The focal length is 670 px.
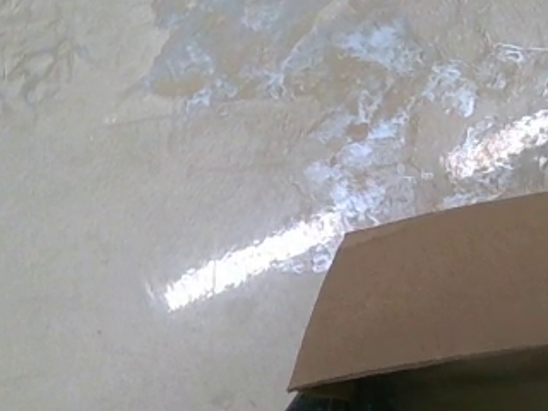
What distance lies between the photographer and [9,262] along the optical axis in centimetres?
29.4

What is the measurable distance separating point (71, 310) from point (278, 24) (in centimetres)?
14.0

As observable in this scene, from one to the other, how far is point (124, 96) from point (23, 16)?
57mm

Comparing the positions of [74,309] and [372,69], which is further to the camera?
[74,309]

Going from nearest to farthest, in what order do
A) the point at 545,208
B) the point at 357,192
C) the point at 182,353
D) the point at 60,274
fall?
the point at 545,208
the point at 357,192
the point at 182,353
the point at 60,274

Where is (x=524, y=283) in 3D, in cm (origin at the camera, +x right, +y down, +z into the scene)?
(4.3, 1.3, 10.9)

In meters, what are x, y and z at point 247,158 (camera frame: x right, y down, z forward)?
(-0.009, -0.017, 0.259)

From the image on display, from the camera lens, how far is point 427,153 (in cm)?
23.4

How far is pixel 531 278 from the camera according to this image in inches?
4.31

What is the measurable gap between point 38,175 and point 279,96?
0.350 feet

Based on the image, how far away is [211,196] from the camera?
263 millimetres

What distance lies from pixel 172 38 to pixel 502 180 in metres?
0.14

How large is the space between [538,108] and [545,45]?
22mm

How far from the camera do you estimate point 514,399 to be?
138 millimetres

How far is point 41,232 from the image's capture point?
289 millimetres

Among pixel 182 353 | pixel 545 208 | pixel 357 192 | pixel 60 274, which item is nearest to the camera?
pixel 545 208

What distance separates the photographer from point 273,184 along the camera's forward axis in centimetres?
25.5

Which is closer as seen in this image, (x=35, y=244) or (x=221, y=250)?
(x=221, y=250)

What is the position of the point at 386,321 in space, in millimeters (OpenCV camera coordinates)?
(20, 21, 117)

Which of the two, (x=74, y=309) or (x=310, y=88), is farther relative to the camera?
(x=74, y=309)

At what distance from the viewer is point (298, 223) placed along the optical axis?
0.25m

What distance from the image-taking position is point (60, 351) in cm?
28.3

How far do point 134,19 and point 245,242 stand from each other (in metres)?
0.10
